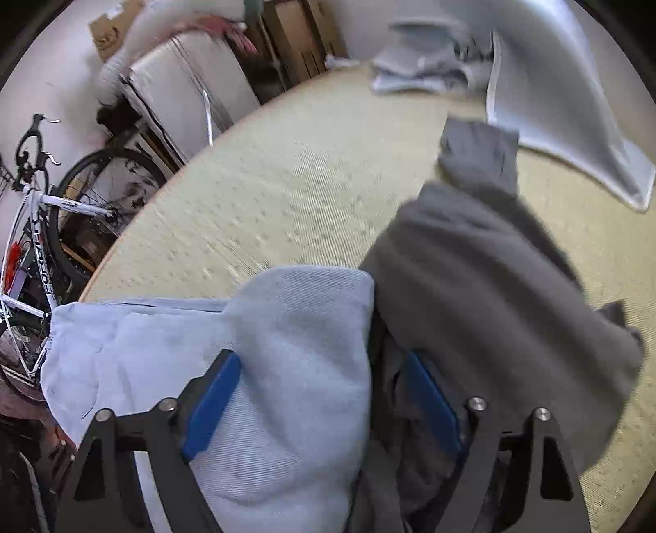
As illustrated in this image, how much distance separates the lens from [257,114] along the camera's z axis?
0.457 metres

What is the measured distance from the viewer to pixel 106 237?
2.993 feet

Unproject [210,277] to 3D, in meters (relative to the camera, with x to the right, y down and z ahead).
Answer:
(-0.110, -0.005, 0.233)

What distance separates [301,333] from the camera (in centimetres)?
11.0

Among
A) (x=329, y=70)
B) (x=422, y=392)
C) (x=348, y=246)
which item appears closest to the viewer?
(x=422, y=392)

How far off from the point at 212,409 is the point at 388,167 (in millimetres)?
255

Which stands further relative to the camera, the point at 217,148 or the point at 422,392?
the point at 217,148

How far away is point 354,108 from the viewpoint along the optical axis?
34.0cm

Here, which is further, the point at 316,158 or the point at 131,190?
the point at 131,190

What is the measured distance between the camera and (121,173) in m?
0.835

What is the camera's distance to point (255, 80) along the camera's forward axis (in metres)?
0.776

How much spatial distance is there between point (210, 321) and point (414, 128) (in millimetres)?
321

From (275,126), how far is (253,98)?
0.501 metres

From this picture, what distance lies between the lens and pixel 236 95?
644mm

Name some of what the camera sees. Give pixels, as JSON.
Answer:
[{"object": "dark grey garment", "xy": [492, 287]}, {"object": "bicycle", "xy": [37, 229]}]

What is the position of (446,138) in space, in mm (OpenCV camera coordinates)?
(144, -166, 234)

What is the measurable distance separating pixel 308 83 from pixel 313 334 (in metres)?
0.656

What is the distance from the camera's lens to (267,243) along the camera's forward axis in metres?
0.231
